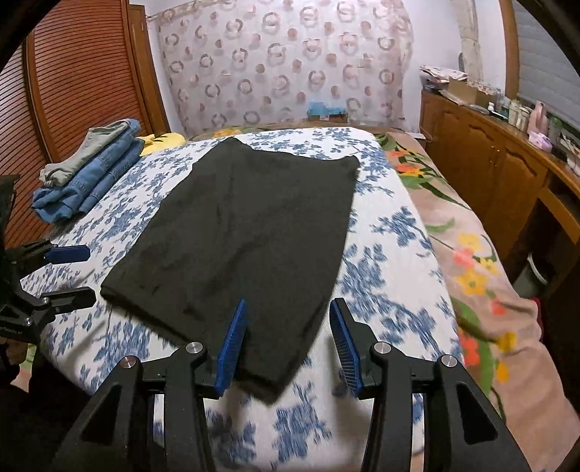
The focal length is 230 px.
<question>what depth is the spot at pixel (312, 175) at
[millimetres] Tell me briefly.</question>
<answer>The camera sees the spot at pixel (312, 175) at a depth of 275 millimetres.</answer>
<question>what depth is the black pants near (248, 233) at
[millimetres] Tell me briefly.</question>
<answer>The camera sees the black pants near (248, 233) at a depth of 208 millimetres.</answer>
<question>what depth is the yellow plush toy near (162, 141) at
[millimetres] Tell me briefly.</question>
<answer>The camera sees the yellow plush toy near (162, 141) at a depth of 1066 millimetres.</answer>
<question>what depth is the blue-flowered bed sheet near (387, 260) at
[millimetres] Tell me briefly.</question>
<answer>The camera sees the blue-flowered bed sheet near (387, 260) at a depth of 180 millimetres.</answer>
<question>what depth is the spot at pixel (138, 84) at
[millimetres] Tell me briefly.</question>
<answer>The camera sees the spot at pixel (138, 84) at a depth of 946 millimetres.</answer>
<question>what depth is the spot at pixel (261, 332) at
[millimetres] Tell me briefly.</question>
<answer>The camera sees the spot at pixel (261, 332) at a depth of 139 millimetres.</answer>
